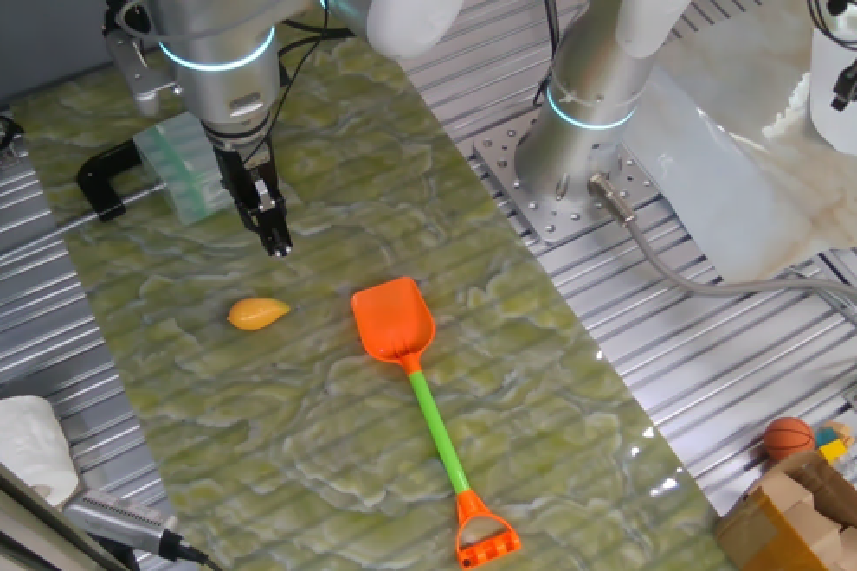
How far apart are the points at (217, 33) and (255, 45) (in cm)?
4.2
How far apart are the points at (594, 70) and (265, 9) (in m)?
0.489
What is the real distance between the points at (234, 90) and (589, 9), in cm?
47.6
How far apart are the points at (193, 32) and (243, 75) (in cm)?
6.7
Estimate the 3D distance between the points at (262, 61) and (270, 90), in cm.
4.3
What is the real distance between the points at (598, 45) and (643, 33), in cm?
5.8
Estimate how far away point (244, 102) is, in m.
0.723
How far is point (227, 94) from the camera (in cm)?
70.6
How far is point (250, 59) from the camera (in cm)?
68.8
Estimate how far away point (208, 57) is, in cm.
66.6
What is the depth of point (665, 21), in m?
0.932
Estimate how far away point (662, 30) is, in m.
0.946
